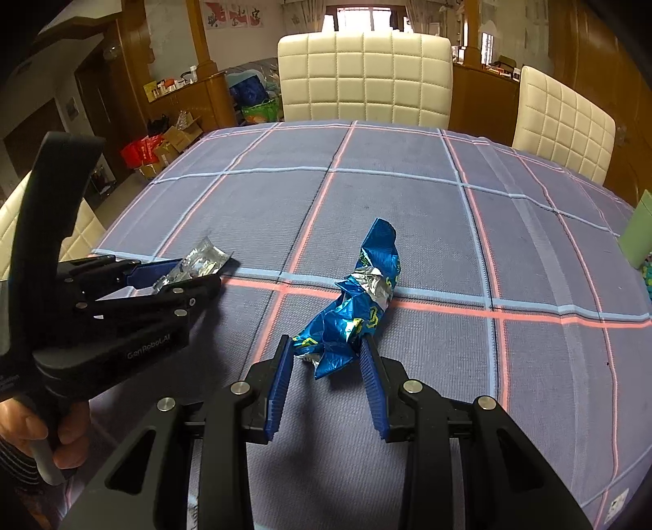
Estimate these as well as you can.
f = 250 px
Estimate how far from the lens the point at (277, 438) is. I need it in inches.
Approx. 4.6 inches.

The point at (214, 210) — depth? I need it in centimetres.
Approx. 25.4 centimetres.

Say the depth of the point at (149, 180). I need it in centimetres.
Approx. 196.6 centimetres.

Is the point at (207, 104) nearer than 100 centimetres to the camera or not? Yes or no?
No.

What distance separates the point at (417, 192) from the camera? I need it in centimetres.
Approx. 24.3 centimetres.

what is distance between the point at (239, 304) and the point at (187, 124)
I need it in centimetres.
Approx. 228.2 centimetres.

